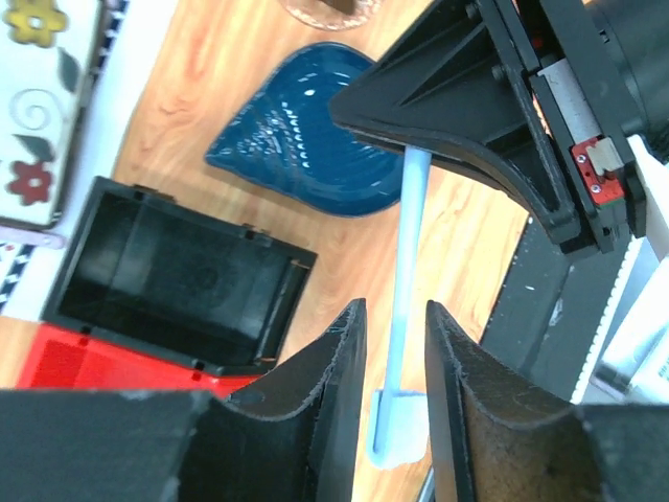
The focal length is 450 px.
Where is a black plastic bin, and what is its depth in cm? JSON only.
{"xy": [180, 284], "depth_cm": 42.7}
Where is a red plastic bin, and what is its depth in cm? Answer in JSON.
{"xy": [75, 361], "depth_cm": 39.9}
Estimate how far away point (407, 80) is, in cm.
18.1
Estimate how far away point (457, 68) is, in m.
0.17
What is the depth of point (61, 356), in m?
0.37
